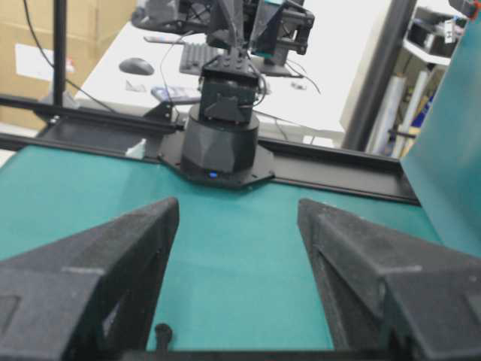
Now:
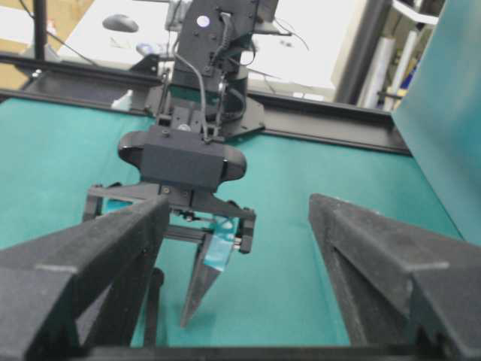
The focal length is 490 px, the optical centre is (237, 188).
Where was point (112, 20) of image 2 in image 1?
[128, 63]
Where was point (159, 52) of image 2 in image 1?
[173, 96]
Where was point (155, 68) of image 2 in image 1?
[169, 115]
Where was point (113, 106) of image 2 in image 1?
[127, 154]
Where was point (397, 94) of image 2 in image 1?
[409, 132]
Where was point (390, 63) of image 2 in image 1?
[401, 100]
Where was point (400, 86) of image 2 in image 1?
[412, 124]
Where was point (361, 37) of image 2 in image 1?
[373, 75]
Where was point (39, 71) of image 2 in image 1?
[57, 117]
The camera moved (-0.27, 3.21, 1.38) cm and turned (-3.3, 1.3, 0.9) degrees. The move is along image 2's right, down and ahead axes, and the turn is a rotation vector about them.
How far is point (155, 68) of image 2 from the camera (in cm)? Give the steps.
Same point in image 1: (169, 115)
Lens distortion: small
Without the rotation = (169, 115) rotated by (3.3, -1.3, -0.9) degrees = (155, 87)
Disparity in y = 87 − 68 = 19 px
Pixels from centre = 87 − 188 = -101 px
Depth = (focal length × move down − pixels from centre × move ahead) ÷ disparity = (490 × 3.21 − (-101) × 1.38) ÷ 19 = (1572.9 − (-139.38)) ÷ 19 = 1712.28 ÷ 19 = 90.1 cm
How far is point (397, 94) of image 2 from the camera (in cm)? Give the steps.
Same point in image 1: (409, 132)
Lens distortion: small
Without the rotation = (409, 132) rotated by (3.3, -1.3, -0.9) degrees = (397, 101)
Disparity in y = 101 − 94 = 7 px, too small to triangulate
Estimated depth ≈ 240.0 cm
